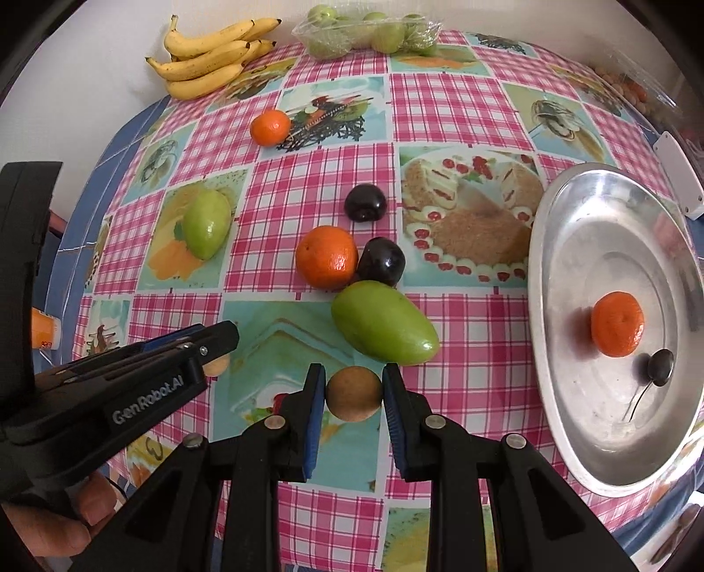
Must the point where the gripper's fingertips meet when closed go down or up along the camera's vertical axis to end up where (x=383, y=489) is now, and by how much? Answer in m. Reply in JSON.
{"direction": "down", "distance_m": 0.072}

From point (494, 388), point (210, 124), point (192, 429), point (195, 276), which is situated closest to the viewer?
point (494, 388)

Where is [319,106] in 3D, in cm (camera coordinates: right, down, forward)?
(-3.1, -19.5, 21.6)

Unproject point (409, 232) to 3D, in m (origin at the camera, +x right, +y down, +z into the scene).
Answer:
(0.038, -0.044, 0.165)

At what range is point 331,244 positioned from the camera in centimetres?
14.0

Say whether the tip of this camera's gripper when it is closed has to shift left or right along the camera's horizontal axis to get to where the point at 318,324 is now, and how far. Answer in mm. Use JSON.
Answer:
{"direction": "left", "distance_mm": 20}

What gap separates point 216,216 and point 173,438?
0.175 meters

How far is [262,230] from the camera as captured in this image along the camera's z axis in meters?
0.188

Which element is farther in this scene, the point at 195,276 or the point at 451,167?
the point at 195,276

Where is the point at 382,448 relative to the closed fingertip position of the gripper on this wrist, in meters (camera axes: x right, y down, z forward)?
(0.017, 0.045, 0.006)

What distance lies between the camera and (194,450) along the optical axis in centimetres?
6.0

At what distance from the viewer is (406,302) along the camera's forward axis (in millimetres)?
127

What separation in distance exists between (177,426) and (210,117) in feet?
1.151

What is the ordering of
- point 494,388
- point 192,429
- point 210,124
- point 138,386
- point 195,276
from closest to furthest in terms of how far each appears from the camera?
point 138,386
point 494,388
point 192,429
point 195,276
point 210,124

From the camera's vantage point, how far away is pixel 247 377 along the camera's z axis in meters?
0.161

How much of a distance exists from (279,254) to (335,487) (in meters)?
0.155

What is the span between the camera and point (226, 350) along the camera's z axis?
0.147 meters

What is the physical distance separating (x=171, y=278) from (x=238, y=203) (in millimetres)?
87

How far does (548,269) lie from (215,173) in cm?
28.8

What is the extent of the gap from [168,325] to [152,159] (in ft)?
0.891

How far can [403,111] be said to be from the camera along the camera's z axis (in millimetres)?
194

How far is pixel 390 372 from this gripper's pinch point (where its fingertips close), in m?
0.024

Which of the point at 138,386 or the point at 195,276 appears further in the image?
the point at 195,276

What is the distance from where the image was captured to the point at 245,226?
0.632 ft

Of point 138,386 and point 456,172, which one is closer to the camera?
point 138,386

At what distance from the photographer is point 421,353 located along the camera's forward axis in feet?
0.404

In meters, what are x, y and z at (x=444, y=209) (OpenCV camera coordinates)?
(0.062, -0.062, 0.165)
